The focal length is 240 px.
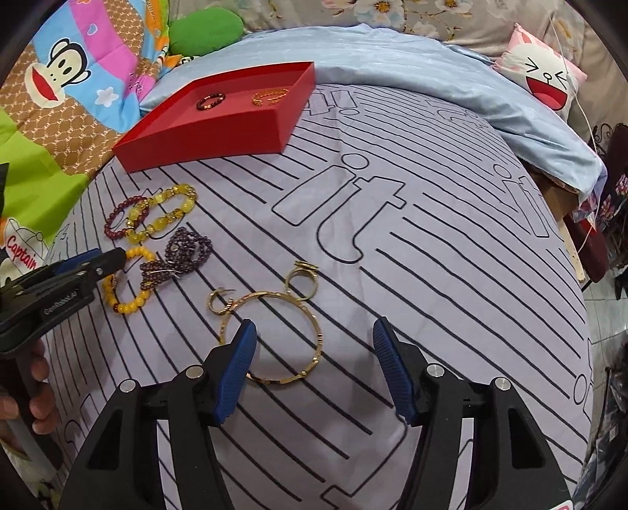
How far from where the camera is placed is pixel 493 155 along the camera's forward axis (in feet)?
0.71

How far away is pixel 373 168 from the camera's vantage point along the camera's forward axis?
0.20m

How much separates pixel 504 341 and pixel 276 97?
40.9cm

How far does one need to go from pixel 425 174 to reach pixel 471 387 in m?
0.19

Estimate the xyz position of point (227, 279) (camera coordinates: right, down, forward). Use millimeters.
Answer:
(-58, 10, 155)

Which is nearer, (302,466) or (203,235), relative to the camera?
(302,466)

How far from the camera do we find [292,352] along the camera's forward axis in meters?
0.13

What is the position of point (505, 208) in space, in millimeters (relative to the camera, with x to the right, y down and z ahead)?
(176, -52, 171)

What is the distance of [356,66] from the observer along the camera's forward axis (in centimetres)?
31.2

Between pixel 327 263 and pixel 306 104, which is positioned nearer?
pixel 327 263

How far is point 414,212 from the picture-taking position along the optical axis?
17.3 centimetres

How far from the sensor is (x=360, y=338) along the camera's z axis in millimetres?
130

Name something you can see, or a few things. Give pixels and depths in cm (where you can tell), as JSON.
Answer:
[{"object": "gold bangle", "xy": [275, 337]}, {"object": "red tray", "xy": [204, 147], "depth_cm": 21.6}]

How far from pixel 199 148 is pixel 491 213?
0.29 meters

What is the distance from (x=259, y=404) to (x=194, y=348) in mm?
53

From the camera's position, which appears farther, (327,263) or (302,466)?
(327,263)

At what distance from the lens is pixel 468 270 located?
0.14m

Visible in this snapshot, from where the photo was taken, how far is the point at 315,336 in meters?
0.13
